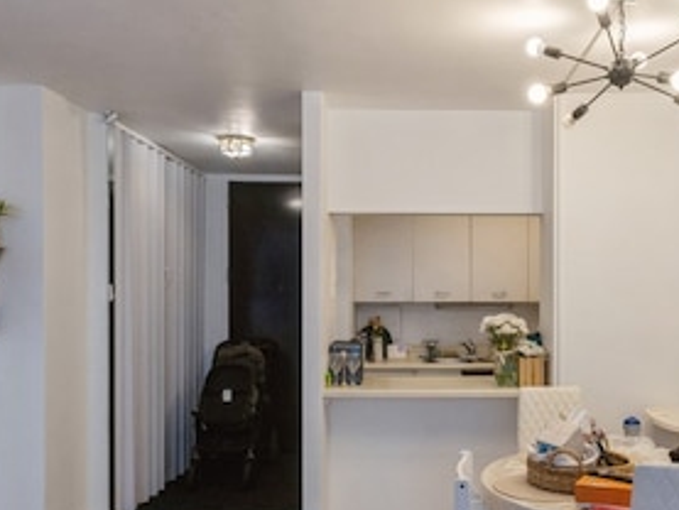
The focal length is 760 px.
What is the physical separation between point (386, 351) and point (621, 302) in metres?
2.46

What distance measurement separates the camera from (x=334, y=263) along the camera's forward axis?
525cm

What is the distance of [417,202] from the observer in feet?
15.5

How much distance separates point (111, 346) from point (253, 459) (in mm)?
1675

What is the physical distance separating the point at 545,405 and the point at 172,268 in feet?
11.9

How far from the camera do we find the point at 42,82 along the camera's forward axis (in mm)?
4561

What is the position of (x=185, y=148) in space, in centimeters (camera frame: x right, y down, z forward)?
(-117, -80, 632)

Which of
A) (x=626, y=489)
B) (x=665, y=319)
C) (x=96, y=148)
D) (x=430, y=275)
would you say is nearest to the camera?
(x=626, y=489)

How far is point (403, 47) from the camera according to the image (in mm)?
3695

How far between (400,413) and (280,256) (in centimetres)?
288

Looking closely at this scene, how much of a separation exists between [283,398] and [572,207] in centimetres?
378

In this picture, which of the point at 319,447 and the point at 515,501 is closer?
the point at 515,501

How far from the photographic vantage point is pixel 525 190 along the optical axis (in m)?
4.67

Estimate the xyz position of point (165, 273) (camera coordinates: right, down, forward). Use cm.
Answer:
(-133, 17, 624)

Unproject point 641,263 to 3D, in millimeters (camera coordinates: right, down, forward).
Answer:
(1750, 50, 4261)

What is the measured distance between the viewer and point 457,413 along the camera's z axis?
4.67 m

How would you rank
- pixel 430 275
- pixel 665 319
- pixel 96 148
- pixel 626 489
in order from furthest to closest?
pixel 430 275 → pixel 96 148 → pixel 665 319 → pixel 626 489

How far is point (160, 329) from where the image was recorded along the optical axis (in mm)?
6077

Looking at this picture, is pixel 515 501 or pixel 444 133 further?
pixel 444 133

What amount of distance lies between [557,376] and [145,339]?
3050 mm

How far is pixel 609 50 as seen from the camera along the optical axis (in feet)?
12.0

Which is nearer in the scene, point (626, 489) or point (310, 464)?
point (626, 489)

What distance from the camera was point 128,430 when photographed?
539 centimetres
